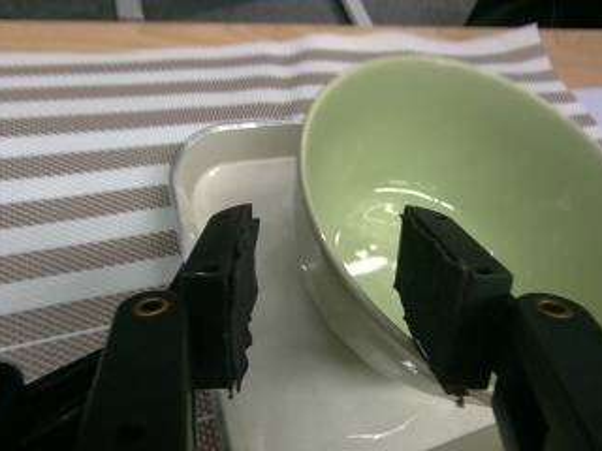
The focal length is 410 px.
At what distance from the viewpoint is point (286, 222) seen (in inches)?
7.03

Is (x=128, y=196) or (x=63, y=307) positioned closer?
(x=63, y=307)

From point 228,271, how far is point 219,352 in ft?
0.052

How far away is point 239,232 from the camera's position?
9.3cm

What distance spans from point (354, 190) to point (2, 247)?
0.136 metres

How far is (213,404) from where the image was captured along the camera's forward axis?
0.444 ft

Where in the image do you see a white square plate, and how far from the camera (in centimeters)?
(237,179), 18.3 centimeters

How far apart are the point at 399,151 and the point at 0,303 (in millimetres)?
156

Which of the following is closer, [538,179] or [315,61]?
[538,179]

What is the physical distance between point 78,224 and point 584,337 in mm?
161

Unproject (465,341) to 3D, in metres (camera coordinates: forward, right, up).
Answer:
(0.076, 0.030, -0.021)

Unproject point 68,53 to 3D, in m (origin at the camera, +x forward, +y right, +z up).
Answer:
(0.211, -0.124, 0.092)

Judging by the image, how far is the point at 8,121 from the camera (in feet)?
0.562

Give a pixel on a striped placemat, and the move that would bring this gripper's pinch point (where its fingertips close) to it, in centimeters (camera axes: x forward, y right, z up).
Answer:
[32, 141], offset (5.7, -12.2, 4.2)

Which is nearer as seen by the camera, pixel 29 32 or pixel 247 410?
pixel 247 410

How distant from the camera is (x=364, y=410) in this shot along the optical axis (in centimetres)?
14.6

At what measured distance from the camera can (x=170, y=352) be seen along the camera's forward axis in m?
0.061

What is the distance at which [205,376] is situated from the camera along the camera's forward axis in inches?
3.14

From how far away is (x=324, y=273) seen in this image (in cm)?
10.7

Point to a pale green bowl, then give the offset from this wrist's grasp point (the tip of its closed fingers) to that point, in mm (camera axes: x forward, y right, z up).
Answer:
[495, 188], offset (57, 73, 22)
